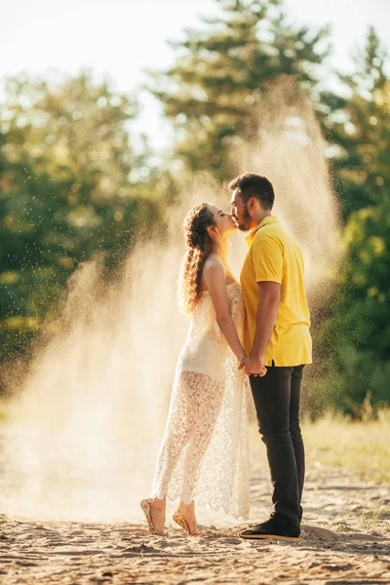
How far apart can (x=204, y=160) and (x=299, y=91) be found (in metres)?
3.50

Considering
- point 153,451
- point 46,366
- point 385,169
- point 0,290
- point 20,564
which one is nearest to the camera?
point 20,564

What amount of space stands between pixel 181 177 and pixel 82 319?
1068 centimetres

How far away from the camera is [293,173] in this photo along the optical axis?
17203mm

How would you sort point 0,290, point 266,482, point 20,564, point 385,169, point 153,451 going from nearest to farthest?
point 20,564, point 266,482, point 153,451, point 0,290, point 385,169

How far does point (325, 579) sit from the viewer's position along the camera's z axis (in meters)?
4.09

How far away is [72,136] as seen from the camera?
41.7m

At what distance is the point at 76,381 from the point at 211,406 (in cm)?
1098

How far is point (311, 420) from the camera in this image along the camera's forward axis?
1814 centimetres

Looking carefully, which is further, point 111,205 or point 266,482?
point 111,205

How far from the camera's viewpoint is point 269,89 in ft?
96.2

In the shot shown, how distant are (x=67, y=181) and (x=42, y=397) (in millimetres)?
11526

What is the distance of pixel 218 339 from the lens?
5805mm

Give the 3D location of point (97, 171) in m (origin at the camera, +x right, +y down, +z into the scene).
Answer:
(-3.11, -3.90, 31.56)

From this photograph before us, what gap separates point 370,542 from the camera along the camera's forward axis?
18.7 feet

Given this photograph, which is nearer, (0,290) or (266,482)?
(266,482)

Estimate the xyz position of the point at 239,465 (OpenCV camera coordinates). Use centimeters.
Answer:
(27, 104, 593)

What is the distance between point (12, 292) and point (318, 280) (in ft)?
24.8

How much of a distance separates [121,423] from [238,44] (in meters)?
17.0

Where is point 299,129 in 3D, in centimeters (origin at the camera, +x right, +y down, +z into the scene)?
(297, -462, 2784)

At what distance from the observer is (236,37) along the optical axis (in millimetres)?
30609

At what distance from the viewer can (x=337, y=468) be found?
10953 millimetres
